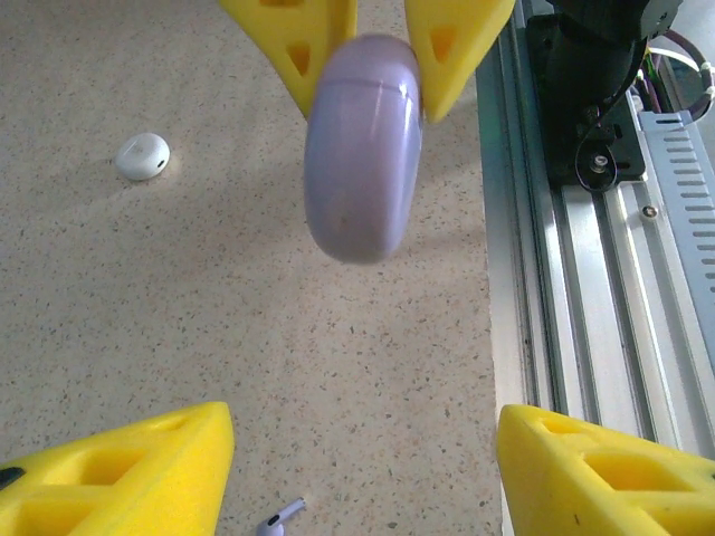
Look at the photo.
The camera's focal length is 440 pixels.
For my lab report, what is the width of the small white earbud at x=142, y=156? Use inches. Digits only.
1.9

